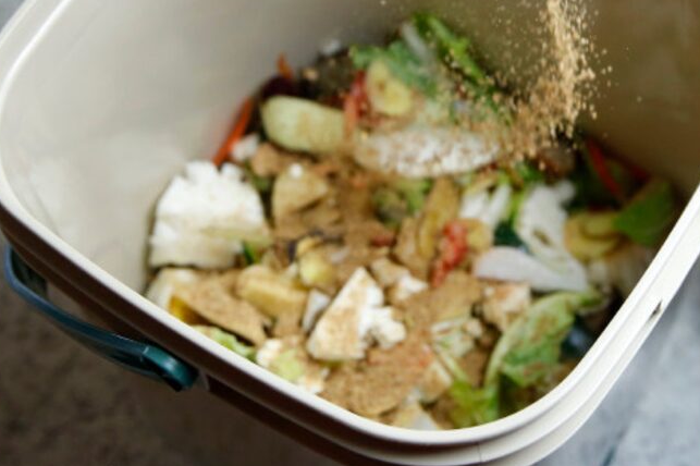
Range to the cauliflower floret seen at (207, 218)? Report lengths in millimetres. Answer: Around 874 millimetres
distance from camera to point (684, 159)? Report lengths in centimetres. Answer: Around 88.0 centimetres
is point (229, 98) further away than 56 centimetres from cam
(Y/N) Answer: Y
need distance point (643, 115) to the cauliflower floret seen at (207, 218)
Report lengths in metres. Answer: Around 0.211 metres
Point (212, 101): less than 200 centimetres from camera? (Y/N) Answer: Y
